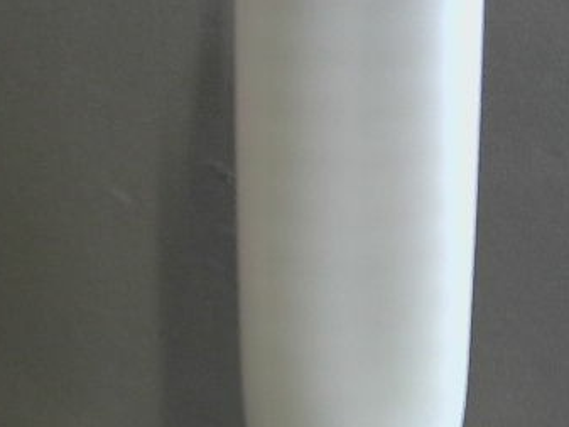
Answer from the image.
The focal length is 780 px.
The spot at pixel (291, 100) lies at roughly 11.1 centimetres from the camera.
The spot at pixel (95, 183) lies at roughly 23.0 centimetres from the camera.
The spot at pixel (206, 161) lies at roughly 22.8 centimetres from the camera.
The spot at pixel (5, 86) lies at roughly 23.2 centimetres from the camera.
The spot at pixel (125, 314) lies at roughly 23.0 centimetres from the camera.
